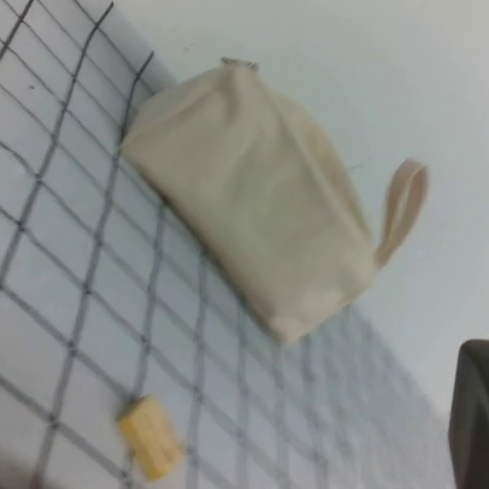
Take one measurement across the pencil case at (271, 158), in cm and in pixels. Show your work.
Actual size: about 19.1 cm
Edges: (201, 74), (373, 280)
Apparent size = sqrt((373 - 201)^2 + (280 - 74)^2) = 268 px
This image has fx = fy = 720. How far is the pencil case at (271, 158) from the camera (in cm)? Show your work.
Depth = focal length * actual size / apparent size = 720 * 19.1 / 268 = 51.3 cm
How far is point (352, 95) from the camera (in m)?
0.631
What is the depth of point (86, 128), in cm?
46.3
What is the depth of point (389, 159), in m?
0.663
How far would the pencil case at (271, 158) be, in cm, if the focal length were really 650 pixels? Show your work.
Depth = focal length * actual size / apparent size = 650 * 19.1 / 268 = 46.3 cm
